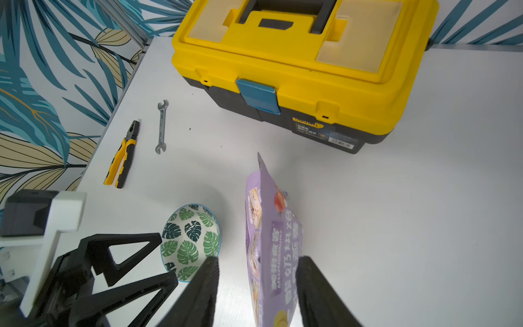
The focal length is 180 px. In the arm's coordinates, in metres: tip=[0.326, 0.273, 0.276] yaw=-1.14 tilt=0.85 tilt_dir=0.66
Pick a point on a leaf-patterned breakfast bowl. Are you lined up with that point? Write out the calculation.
Leaf-patterned breakfast bowl: pixel (191, 237)
Where the gripper would land, going straight down: (282, 251)
Error right in the image: about -0.208 m
Error up in the image: about 0.007 m
Image right, in the arm's axes = (cos(yaw), sin(yaw)) = (cos(-1.14), sin(-1.14)) = (0.418, -0.909)
Image up, in the arm's axes = (-sin(yaw), cos(yaw)) = (0.909, 0.418)
Move = error right * image right + error up * image up = -0.208 * (0.418, -0.909) + 0.007 * (0.909, 0.418) = (-0.081, 0.192) m
New position = tip + move = (0.326, 0.273) + (-0.081, 0.192) = (0.245, 0.465) m
Length of the move = sqrt((-0.081)^2 + 0.192^2) = 0.208 m
Lined up (within 0.02 m)? 0.208 >= 0.02, so no
